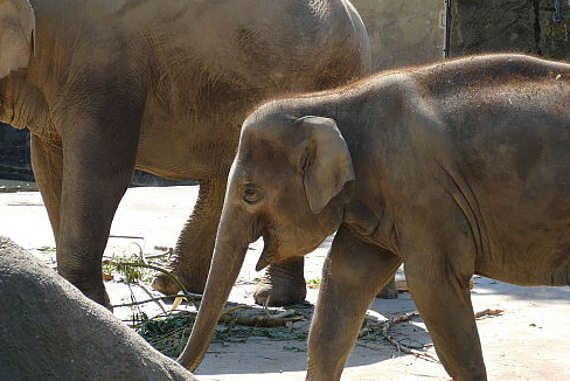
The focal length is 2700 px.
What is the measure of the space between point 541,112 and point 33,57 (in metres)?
3.76

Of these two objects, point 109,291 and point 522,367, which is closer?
point 522,367

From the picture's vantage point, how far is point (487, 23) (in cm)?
2311

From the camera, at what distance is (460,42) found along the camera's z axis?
23.1 metres

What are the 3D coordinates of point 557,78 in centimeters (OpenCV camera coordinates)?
(94, -39, 932)

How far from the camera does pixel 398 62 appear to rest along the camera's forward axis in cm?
2356

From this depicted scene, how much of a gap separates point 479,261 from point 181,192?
11213 mm

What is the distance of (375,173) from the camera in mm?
9309

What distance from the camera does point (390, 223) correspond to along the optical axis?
936 centimetres

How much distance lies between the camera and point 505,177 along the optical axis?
9.11 meters

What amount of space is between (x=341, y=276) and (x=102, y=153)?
107 inches

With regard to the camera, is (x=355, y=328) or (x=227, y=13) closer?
(x=355, y=328)

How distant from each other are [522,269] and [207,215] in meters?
4.82

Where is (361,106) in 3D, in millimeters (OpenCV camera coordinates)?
(268, -293, 9454)

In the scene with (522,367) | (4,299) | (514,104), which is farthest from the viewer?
(522,367)

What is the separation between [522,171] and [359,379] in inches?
80.1

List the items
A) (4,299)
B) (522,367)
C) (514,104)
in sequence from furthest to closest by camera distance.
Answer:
(522,367) > (514,104) > (4,299)

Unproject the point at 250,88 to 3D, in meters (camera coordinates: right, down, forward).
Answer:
(-0.16, -0.49, 12.90)

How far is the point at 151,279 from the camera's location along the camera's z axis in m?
14.5

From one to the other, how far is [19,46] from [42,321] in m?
5.55

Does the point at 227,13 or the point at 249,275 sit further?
the point at 249,275

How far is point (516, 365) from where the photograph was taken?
11427mm

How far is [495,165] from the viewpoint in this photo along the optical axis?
9.11 m
